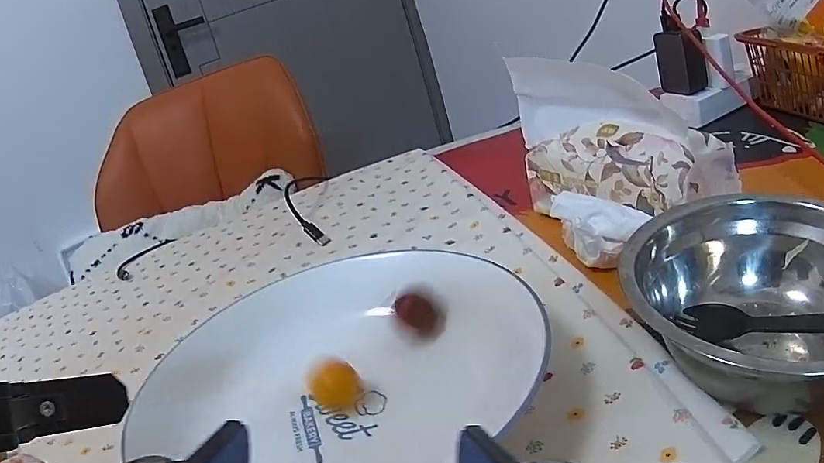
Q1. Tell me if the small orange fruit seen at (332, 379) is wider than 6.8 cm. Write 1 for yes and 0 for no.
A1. 0

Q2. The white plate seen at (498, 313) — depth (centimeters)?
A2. 27.3 cm

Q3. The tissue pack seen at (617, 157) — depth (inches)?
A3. 13.2 in

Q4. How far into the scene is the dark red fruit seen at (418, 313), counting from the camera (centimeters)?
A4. 30.9 cm

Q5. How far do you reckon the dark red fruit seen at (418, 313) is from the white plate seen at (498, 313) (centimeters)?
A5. 5.0 cm

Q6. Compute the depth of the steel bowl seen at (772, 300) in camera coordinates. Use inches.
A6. 9.0 in

